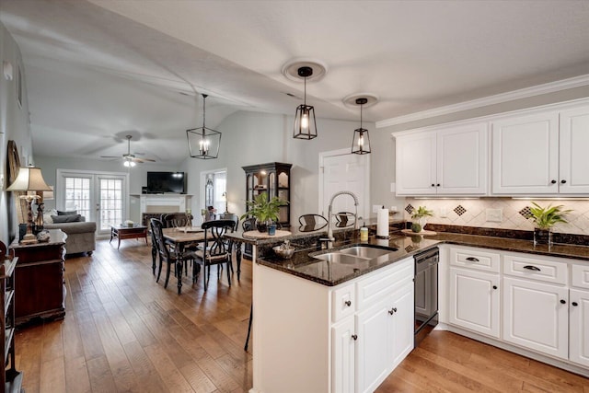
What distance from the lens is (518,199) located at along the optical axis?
2.71 meters

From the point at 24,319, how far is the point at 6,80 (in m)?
2.53

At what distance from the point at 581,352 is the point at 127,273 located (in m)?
5.58

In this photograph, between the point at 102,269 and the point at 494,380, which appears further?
the point at 102,269

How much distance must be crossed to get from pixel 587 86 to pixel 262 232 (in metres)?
3.02

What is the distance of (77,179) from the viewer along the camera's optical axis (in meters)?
8.09

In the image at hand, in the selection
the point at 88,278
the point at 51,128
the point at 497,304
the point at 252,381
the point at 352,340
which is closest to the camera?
the point at 352,340

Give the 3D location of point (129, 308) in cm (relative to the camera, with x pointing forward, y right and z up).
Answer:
(314, -196, -133)

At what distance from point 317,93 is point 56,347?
11.3ft

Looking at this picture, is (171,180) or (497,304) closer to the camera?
(497,304)

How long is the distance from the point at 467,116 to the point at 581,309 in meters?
1.98

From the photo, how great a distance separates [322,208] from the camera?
15.0ft

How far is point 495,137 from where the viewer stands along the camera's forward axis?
2600mm

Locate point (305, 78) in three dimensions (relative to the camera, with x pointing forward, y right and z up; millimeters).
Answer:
(2436, 97, 1083)

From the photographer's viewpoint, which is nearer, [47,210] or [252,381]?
[252,381]

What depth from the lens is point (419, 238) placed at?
9.16 feet

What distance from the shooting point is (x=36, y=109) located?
547 centimetres

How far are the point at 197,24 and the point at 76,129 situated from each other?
656cm

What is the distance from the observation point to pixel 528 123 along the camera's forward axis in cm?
243

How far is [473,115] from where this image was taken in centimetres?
288

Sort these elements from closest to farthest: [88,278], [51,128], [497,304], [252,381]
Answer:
[252,381] < [497,304] < [88,278] < [51,128]

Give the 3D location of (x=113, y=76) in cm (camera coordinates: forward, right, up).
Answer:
(438, -299, 198)

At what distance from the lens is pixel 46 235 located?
3.18 m
